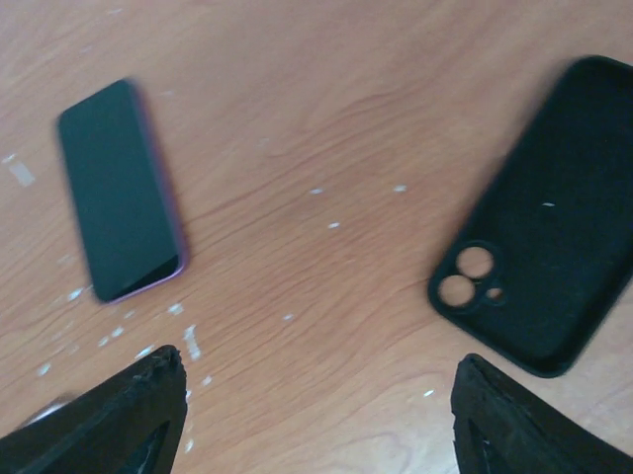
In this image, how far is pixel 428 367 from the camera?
0.204 metres

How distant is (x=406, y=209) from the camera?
216 millimetres

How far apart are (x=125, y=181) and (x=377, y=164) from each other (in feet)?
0.541

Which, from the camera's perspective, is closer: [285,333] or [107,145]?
[285,333]

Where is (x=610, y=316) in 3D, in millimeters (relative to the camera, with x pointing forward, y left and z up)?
(186, -144, -40)

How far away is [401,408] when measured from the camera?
205mm

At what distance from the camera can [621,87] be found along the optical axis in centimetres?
18.9

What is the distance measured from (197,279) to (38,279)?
0.418 ft

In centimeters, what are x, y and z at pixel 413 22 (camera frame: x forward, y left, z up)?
(22.8, -5.8, 12.7)

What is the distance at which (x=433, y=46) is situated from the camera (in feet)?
0.734

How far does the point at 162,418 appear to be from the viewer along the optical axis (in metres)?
0.079

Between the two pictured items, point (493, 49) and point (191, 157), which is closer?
point (493, 49)

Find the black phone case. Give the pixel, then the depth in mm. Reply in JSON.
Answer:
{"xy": [549, 207], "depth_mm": 192}

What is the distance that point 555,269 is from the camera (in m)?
0.188

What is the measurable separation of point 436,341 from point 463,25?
0.179m

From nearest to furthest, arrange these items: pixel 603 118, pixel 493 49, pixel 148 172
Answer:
1. pixel 603 118
2. pixel 493 49
3. pixel 148 172

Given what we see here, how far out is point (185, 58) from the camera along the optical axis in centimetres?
26.4
